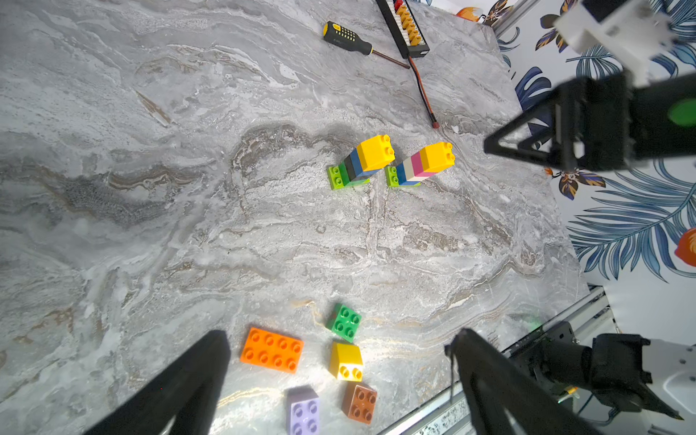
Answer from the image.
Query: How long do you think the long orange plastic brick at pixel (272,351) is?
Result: 6.1 centimetres end to end.
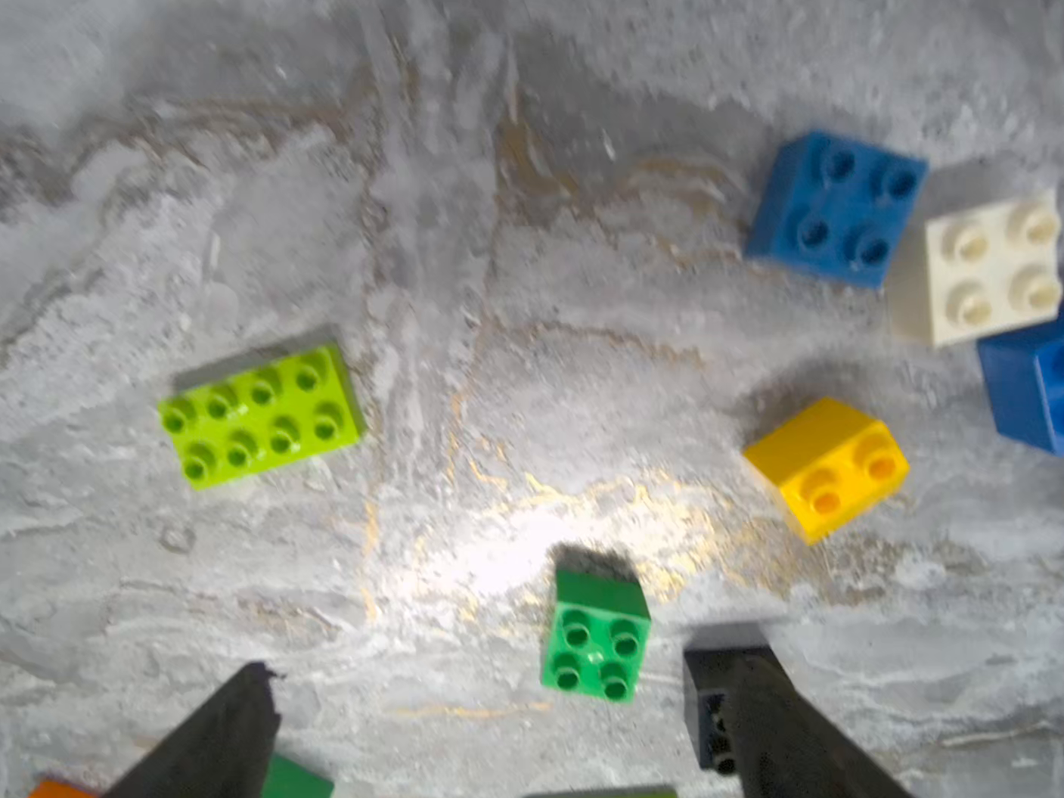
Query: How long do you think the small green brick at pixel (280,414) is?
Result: 6.5 centimetres end to end.
